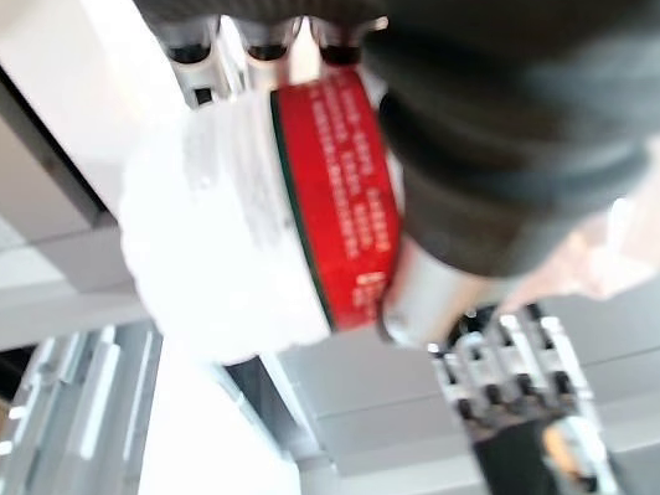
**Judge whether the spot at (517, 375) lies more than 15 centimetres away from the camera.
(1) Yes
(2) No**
(1) Yes

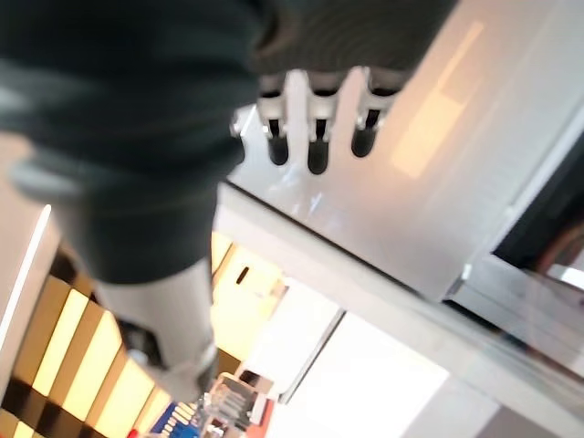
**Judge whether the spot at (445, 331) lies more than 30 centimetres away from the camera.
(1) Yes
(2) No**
(2) No

